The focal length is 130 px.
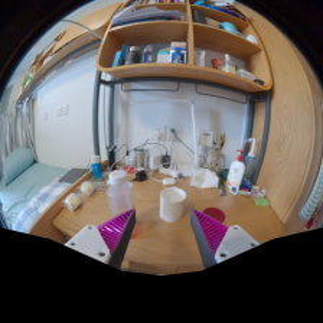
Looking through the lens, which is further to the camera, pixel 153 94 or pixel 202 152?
pixel 202 152

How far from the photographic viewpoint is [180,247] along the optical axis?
274 millimetres

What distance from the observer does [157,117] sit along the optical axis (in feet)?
2.244

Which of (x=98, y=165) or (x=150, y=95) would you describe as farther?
(x=150, y=95)

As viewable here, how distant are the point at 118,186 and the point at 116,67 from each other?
0.472 m

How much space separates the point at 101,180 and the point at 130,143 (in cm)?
30.6

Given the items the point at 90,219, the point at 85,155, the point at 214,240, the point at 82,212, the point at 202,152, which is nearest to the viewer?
the point at 214,240

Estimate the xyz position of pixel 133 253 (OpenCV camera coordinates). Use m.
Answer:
(-0.072, 0.233, 0.249)

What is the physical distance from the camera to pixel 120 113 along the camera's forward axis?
2.291ft

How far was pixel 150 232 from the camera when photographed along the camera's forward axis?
320 mm

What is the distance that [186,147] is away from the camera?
0.726 meters

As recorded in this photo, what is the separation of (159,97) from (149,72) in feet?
0.662

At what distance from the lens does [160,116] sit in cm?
68.0

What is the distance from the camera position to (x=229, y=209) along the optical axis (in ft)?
1.326

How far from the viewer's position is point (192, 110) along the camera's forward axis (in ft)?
1.911

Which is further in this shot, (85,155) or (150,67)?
(85,155)

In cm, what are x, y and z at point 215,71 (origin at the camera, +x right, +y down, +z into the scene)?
(19.9, -33.3, 34.5)

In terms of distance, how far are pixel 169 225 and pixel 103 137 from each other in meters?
0.668

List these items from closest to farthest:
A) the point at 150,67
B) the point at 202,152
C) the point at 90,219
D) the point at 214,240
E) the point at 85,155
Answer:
the point at 214,240, the point at 90,219, the point at 150,67, the point at 202,152, the point at 85,155

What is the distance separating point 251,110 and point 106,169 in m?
0.920

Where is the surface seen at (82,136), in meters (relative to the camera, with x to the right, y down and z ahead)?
(-0.581, -0.182, 0.782)

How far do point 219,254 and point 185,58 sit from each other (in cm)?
57.9

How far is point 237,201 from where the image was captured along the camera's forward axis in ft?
1.477
